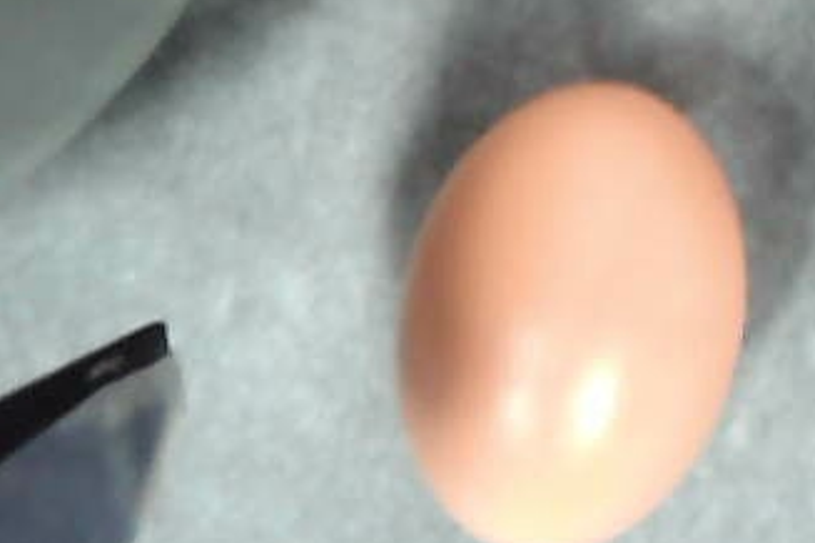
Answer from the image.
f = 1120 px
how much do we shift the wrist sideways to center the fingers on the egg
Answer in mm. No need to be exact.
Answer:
1mm to the right.
